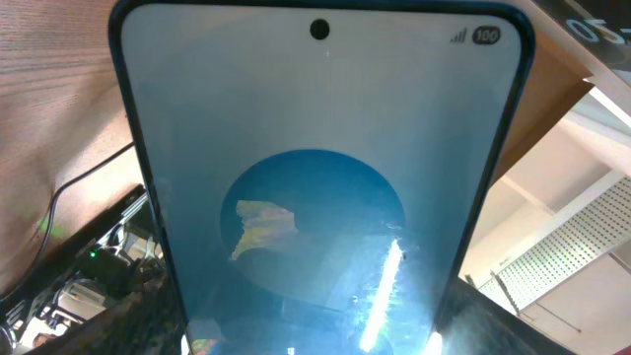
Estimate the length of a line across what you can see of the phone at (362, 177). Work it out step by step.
True span ≈ 7.7 cm
Opposite edges: (144, 177), (490, 177)
Apparent span = 490 - 144 = 346 px
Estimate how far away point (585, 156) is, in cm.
240.4
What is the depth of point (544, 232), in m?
2.650
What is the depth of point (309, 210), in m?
0.075
